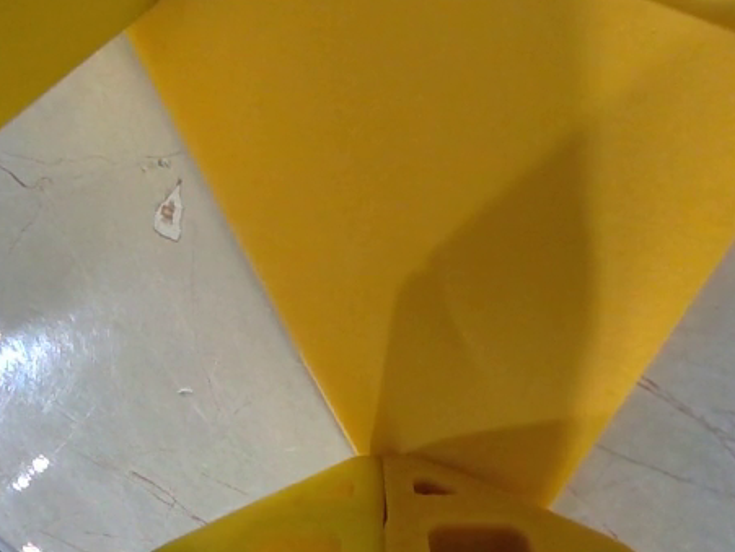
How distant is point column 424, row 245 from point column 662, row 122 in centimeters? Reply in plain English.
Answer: ~2.8 cm
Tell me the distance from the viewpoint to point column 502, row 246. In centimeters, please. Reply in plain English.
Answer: About 6.6 cm from the camera.
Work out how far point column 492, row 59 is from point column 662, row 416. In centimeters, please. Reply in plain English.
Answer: It's about 4.0 cm.
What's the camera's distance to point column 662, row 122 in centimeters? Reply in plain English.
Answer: Around 5.3 cm.
